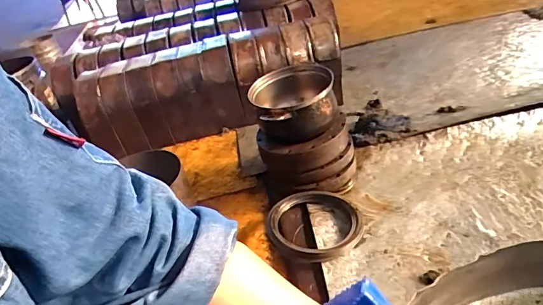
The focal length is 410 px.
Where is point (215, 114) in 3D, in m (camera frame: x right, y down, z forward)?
(-0.190, -0.131, 1.409)

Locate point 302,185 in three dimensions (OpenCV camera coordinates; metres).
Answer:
(0.080, 0.086, 1.063)

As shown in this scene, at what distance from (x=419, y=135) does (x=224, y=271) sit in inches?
38.74

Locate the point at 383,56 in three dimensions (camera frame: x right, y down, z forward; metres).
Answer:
(0.484, -0.415, 1.786)

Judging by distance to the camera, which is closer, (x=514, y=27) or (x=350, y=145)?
(x=350, y=145)

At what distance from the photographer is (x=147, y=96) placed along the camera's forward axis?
138.2 centimetres

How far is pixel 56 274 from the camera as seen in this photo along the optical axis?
0.25 meters

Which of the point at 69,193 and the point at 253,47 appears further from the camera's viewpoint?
the point at 253,47

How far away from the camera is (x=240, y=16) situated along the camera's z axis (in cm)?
171.4

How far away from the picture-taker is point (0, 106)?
0.23 meters

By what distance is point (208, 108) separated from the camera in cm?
140.4

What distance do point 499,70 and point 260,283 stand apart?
1.58 m

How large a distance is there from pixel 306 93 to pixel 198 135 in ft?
1.56

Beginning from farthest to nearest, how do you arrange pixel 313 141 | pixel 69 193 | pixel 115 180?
pixel 313 141 → pixel 115 180 → pixel 69 193

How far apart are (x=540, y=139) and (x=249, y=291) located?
3.724 ft

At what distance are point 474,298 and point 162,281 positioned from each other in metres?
0.36

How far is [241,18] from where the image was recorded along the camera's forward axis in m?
1.70

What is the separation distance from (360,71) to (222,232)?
59.19 inches

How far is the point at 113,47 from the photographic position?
69.92 inches

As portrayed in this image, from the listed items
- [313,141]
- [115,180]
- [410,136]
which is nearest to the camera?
[115,180]

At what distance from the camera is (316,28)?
1398 mm

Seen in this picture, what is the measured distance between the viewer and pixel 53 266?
251mm

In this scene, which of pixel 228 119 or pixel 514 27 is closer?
pixel 228 119
